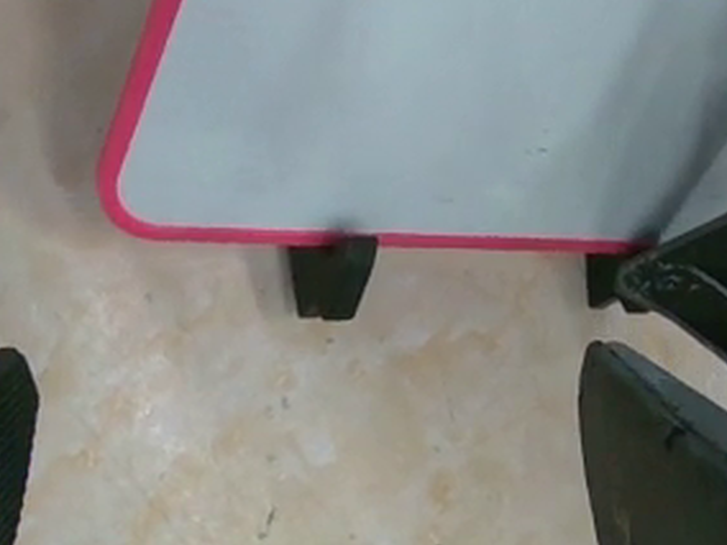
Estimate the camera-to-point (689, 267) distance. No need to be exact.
0.42 m

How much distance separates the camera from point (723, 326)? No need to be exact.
0.41 m

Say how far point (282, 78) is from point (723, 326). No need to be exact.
0.20 m

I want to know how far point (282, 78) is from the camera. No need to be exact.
0.31 m

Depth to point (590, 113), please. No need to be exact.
0.38 m

